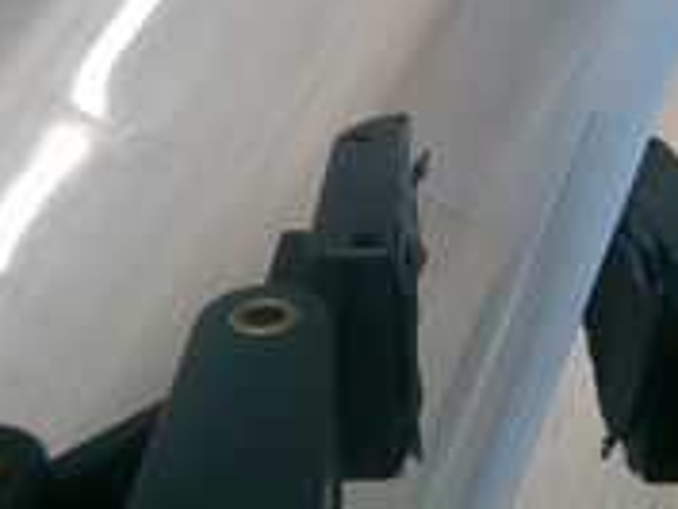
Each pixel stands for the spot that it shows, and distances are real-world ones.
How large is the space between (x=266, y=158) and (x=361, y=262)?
0.103m

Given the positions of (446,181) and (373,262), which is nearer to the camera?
(373,262)

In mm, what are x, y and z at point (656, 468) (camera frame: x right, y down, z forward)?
(33, 22, 84)

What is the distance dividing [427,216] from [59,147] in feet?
0.256

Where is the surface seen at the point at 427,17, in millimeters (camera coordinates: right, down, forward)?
(21, -56, 193)

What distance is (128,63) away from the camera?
18.5 centimetres

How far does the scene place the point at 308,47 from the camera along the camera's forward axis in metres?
0.189

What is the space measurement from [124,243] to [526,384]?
11.8cm

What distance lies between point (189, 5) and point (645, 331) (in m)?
0.143

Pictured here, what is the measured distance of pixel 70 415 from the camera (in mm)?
164

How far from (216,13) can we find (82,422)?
92mm

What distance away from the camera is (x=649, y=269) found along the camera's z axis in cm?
8.0

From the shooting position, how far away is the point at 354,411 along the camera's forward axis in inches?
3.38

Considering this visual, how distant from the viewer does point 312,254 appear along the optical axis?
0.272 feet

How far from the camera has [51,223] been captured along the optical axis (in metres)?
0.174

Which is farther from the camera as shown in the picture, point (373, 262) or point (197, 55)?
point (197, 55)

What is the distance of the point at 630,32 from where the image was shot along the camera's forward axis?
7.9 centimetres

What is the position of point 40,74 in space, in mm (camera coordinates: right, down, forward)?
(-63, -39, 184)

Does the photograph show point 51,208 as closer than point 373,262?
No

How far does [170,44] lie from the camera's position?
187 millimetres
